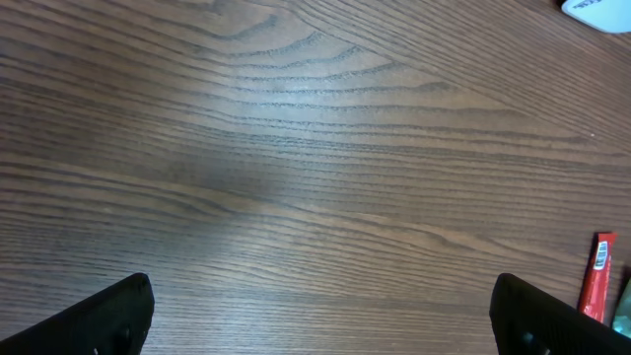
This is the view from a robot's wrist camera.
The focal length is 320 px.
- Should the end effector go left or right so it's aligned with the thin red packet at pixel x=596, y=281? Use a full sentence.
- Relative to the end effector, the thin red packet at pixel x=596, y=281 falls on the right.
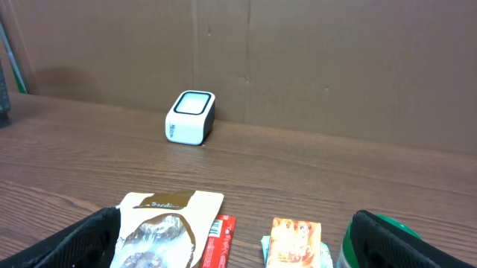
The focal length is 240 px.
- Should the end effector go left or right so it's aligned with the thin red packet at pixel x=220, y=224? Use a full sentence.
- Relative to the end effector, the thin red packet at pixel x=220, y=224 falls on the left.
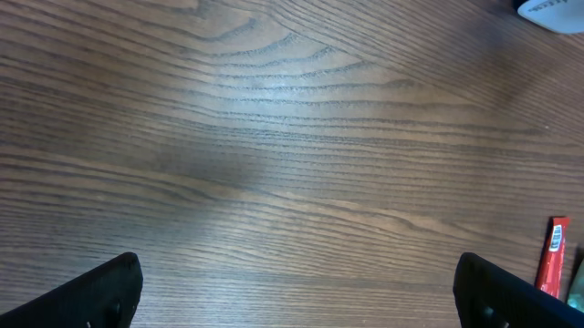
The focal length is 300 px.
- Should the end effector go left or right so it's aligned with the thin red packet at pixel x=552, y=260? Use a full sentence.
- Relative to the end effector, the thin red packet at pixel x=552, y=260 falls on the right.
